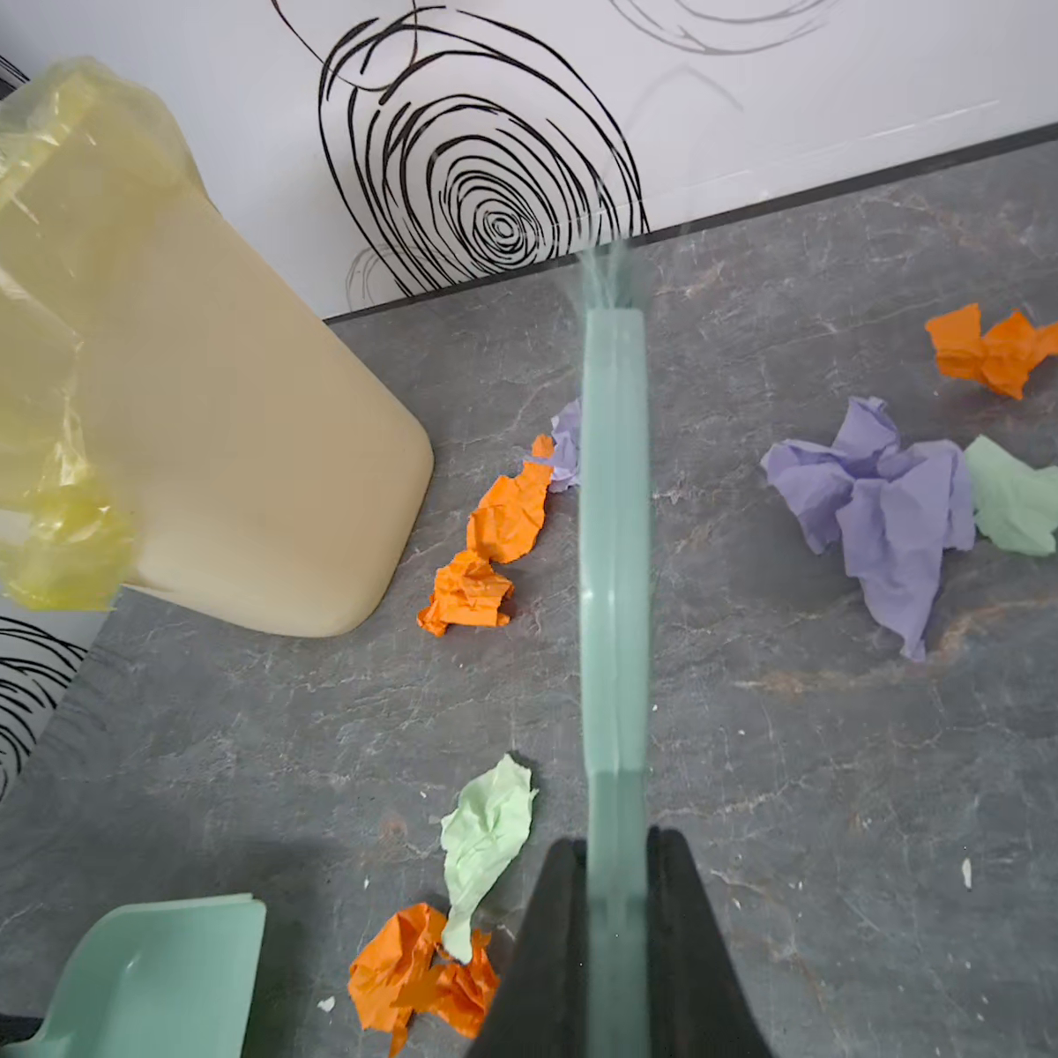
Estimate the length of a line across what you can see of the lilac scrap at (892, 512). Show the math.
Actual size ≈ 7.0 cm
Endpoints: (843, 556), (961, 452)
Apparent size = √((961 − 843)² + (556 − 452)²) = 157 px
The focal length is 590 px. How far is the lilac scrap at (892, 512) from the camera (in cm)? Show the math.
Depth = focal length × actual size / apparent size = 590 × 7.0 / 157 = 26.3 cm
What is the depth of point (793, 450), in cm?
30.8
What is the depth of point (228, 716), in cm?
45.7
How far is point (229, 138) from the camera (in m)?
0.576
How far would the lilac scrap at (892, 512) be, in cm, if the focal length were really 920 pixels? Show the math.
Depth = focal length × actual size / apparent size = 920 × 7.0 / 157 = 41.0 cm
